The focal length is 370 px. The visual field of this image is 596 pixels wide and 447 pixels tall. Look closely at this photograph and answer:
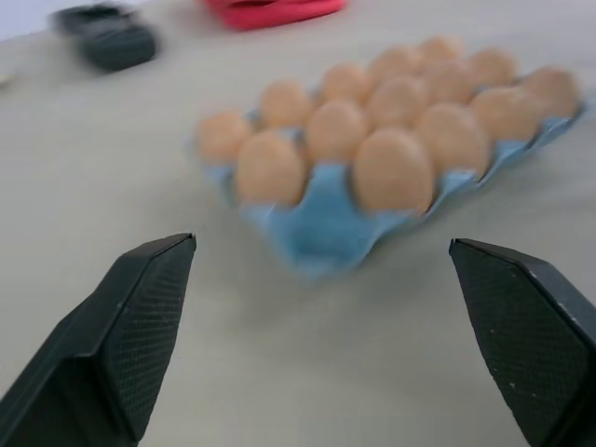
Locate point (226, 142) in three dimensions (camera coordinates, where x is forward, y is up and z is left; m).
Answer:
(0.199, 0.044, 0.039)

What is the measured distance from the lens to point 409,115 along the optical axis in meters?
0.20

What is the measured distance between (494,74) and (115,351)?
0.26 meters

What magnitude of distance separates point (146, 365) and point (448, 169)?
0.16 m

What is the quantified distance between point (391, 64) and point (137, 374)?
0.765 ft

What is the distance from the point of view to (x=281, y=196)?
0.18 meters

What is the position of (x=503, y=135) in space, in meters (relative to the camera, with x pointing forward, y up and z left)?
(0.190, 0.047, -0.107)

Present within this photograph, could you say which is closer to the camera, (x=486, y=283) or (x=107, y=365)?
(x=107, y=365)

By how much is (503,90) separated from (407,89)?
5.2cm

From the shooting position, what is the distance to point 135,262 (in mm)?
73

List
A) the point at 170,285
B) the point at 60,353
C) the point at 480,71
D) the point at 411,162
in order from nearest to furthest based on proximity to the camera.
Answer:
the point at 60,353 → the point at 170,285 → the point at 411,162 → the point at 480,71

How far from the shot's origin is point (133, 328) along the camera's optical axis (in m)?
0.06

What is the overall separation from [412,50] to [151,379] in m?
0.24

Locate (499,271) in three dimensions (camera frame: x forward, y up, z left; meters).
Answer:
(0.078, -0.010, -0.043)

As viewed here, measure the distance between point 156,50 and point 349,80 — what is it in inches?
12.70

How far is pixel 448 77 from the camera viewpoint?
213 millimetres

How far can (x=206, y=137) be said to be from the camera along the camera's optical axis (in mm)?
202

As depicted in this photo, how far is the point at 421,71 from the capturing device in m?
0.23

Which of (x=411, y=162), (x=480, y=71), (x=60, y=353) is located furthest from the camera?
(x=480, y=71)

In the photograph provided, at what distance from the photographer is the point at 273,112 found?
21.9cm

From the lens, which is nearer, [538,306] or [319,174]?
[538,306]

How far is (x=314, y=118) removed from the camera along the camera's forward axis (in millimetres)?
196

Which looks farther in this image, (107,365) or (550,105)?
(550,105)
